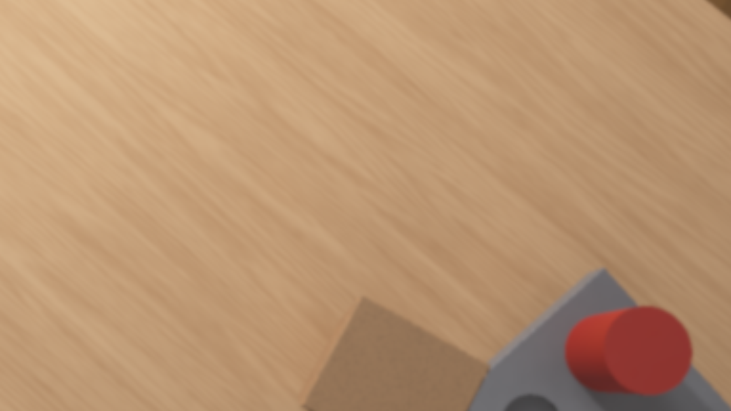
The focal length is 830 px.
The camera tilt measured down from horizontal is 77°.
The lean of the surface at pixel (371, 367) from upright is 90°.
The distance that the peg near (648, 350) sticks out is 5.9 centimeters.
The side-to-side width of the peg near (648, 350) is 4.3 centimeters.
